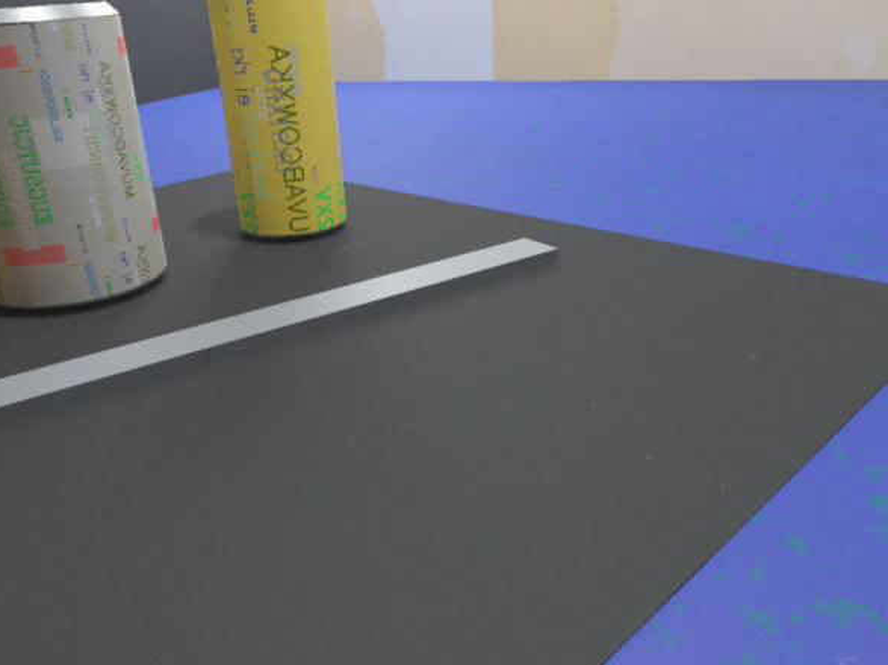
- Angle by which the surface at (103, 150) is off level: 90 deg
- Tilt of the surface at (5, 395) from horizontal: 0 deg
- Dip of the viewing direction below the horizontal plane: 23 deg
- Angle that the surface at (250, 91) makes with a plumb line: 0 deg
